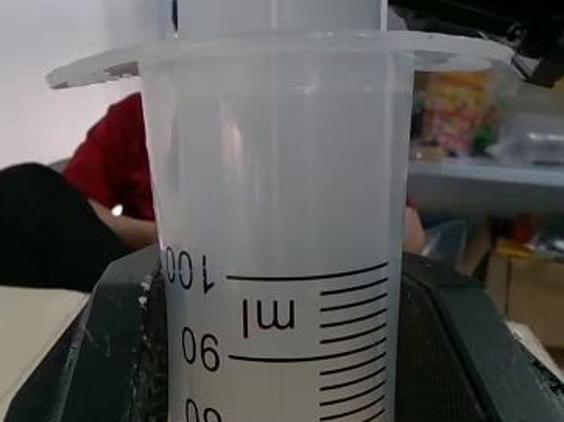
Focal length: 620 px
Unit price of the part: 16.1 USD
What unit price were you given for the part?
16.1 USD

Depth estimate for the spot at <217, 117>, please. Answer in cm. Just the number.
7.5

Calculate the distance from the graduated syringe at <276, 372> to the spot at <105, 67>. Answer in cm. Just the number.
4.6

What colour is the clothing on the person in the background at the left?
It is red.

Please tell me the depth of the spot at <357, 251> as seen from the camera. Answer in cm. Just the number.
8.0

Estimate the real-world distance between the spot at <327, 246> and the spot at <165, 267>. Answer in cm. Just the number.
2.3

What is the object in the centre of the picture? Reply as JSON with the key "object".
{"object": "large plastic syringe with a printed scale"}

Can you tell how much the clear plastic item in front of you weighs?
No, I can't tell its weight from the photo.

